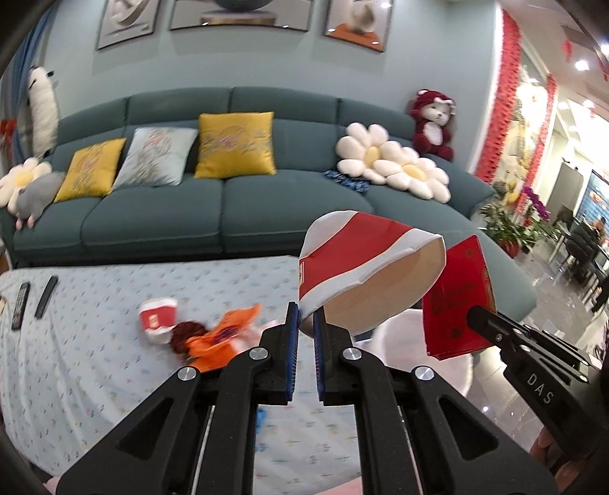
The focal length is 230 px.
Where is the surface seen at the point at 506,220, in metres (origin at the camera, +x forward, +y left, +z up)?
(1.409, -1.668, 0.225)

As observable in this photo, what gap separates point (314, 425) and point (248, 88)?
63.40 inches

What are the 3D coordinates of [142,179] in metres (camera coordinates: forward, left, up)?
(0.933, 0.815, 0.337)

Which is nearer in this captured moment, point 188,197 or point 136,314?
point 136,314

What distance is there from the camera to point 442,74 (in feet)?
4.63

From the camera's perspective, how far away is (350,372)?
0.07 m

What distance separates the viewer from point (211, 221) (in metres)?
0.89

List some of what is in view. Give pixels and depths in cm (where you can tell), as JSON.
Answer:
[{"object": "crushed red-and-white paper cup", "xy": [365, 274], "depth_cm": 10.8}, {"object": "floral-clothed table", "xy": [76, 342]}]

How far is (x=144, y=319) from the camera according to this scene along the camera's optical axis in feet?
1.21

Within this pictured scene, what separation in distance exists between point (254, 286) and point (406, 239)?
0.46m

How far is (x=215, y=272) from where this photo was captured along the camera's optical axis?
1.798 ft

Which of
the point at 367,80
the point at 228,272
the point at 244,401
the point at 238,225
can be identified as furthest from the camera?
the point at 367,80

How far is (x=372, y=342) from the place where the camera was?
40.4cm

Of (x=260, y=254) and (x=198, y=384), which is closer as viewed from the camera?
(x=198, y=384)

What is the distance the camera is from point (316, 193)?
1.09m

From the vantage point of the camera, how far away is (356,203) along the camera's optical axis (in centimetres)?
110.2

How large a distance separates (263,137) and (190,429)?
1.32 metres

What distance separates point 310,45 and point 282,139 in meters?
0.77
